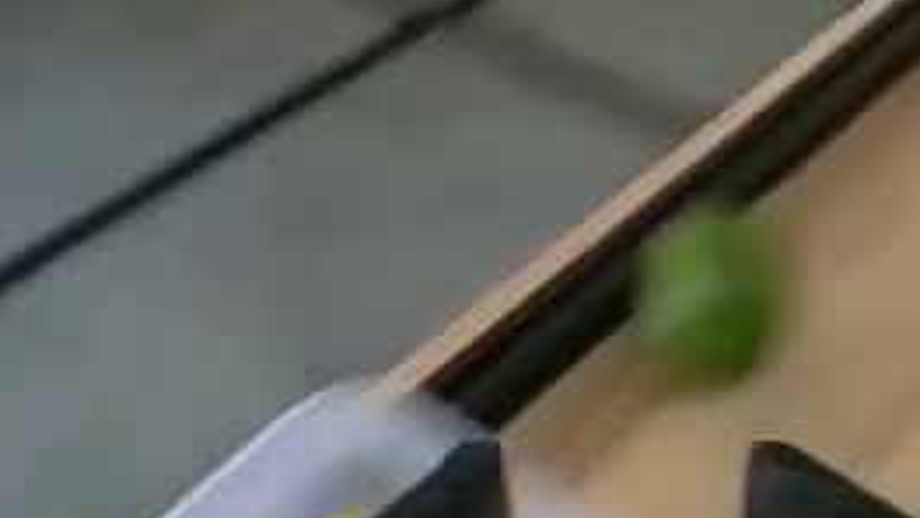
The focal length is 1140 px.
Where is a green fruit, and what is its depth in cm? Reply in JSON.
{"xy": [711, 264], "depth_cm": 33.8}
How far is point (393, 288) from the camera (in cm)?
165.7
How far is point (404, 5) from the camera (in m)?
2.256
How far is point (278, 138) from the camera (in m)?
1.950
